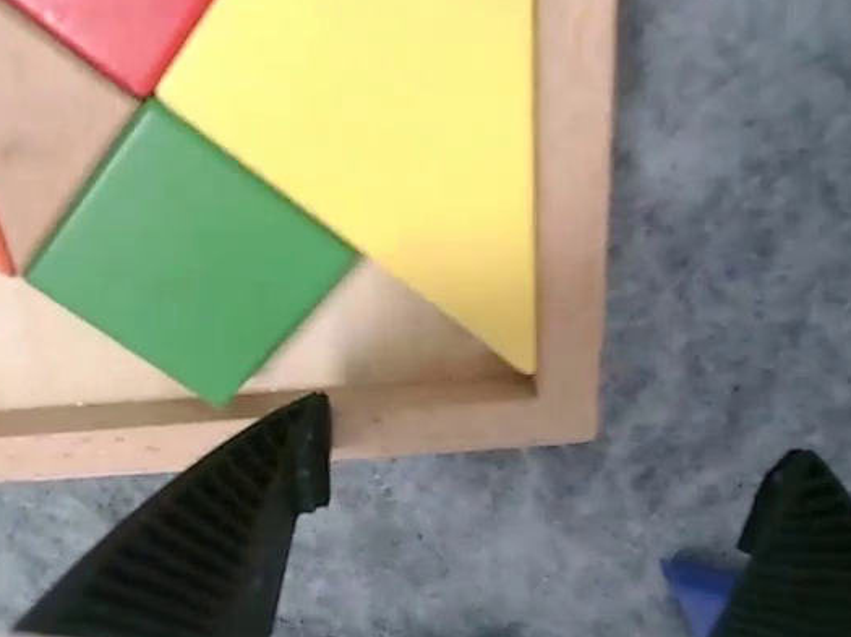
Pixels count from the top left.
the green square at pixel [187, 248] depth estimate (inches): 4.4
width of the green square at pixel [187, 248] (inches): 1.5
